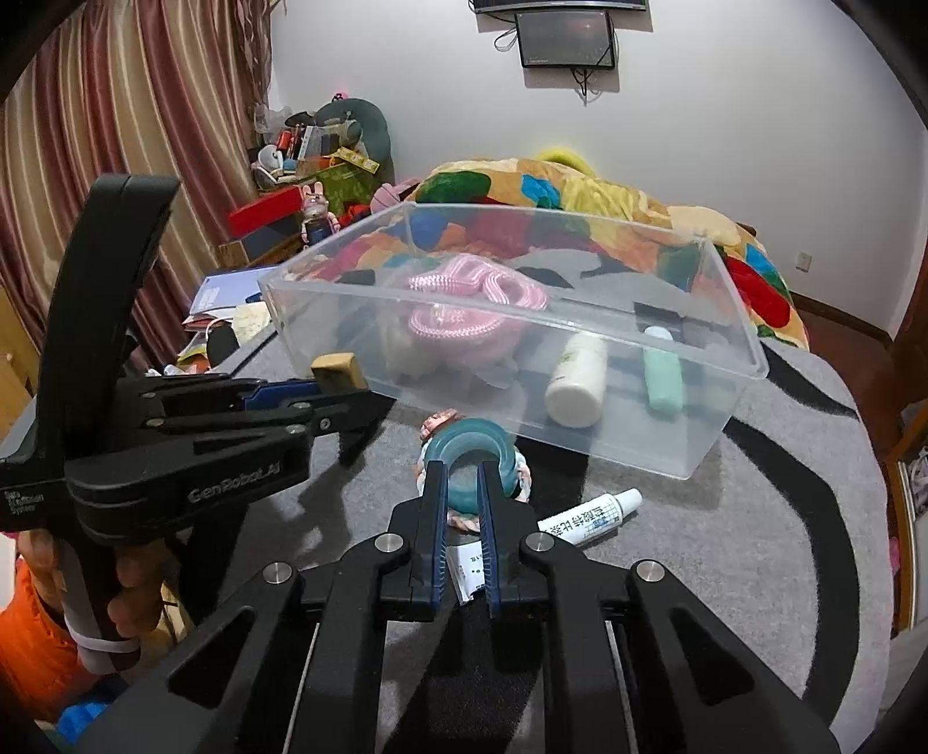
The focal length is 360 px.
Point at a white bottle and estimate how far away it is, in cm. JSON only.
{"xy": [577, 377], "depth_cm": 13.4}
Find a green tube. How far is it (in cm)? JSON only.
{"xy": [662, 377], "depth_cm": 11.5}
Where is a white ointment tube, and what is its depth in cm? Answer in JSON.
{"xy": [592, 517], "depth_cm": 12.3}
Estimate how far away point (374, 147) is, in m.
1.47
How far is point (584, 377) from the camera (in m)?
0.13
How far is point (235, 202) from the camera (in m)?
1.39
